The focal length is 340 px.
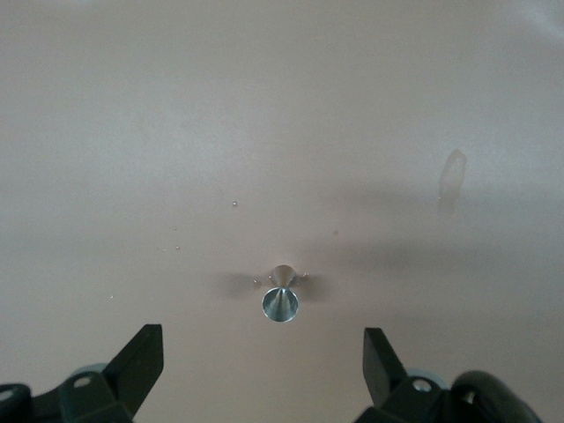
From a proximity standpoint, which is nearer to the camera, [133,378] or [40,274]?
[133,378]

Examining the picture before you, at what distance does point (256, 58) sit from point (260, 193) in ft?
0.675

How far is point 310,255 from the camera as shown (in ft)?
1.821

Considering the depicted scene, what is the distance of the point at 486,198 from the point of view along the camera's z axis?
53.7 cm

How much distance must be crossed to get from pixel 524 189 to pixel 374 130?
0.256 m

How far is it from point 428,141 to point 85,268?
59.4 cm

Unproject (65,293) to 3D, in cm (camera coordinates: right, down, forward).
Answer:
(-37.0, 13.2, 57.3)

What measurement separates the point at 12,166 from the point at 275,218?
43.3cm

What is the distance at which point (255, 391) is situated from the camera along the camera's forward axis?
58.8cm

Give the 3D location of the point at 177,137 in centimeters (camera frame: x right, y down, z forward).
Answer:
(-16.8, -12.2, 53.6)

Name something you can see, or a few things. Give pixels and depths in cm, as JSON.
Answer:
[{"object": "jigger", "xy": [280, 298], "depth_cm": 45.9}]

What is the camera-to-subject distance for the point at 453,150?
529 mm

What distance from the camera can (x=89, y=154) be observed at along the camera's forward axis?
1.779 feet

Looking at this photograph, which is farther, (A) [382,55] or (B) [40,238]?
(B) [40,238]

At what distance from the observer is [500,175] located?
1.747ft

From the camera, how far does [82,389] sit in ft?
0.330

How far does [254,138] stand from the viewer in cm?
53.3

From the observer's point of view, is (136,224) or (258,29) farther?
(136,224)
